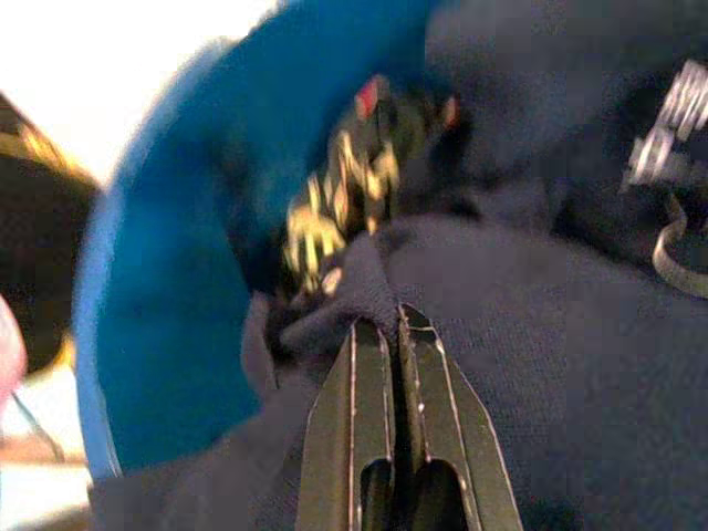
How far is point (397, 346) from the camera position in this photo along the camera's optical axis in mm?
90

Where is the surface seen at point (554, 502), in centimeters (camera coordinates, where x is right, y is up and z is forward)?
(3.8, -4.6, 8.5)

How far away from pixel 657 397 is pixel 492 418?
0.04 meters

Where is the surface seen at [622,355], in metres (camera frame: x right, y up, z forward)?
(0.060, -0.022, 0.101)

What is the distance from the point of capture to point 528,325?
10.6 cm

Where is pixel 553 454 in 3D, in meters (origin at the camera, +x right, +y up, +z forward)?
(0.039, -0.038, 0.088)

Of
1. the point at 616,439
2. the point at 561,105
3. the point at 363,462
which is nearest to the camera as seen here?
the point at 363,462

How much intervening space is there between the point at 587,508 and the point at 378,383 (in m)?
0.05

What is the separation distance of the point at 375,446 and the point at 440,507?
1.3 cm

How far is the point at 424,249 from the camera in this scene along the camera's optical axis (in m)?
0.14

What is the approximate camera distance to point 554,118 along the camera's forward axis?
144mm

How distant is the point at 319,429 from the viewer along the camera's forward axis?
0.07 meters

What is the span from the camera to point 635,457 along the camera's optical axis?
8.7 cm

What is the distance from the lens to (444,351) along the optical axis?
83mm

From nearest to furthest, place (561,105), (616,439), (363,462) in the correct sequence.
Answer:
(363,462) → (616,439) → (561,105)

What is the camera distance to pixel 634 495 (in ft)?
0.27

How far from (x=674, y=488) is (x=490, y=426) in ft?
0.14

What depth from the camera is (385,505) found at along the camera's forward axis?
6.3 centimetres

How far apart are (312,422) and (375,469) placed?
0.01 metres

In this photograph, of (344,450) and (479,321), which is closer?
(344,450)

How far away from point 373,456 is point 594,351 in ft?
0.21

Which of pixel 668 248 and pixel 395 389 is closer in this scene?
pixel 395 389
